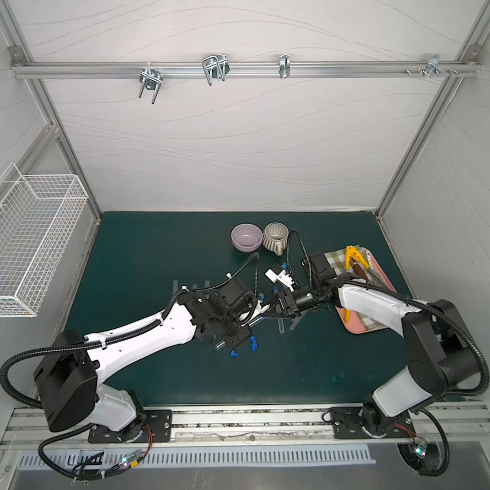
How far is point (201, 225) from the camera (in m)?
1.090
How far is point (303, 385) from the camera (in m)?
0.825
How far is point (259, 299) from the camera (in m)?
0.690
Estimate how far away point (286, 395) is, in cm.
79.7
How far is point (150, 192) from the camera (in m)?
1.194
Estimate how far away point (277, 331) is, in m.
0.911
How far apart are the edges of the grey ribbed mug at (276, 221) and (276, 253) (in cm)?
13.1
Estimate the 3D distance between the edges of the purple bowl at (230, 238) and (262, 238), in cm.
11.7
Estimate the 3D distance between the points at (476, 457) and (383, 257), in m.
0.597
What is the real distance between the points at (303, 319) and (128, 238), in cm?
68.4
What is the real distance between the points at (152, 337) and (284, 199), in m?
0.889
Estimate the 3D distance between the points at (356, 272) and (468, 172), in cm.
42.9
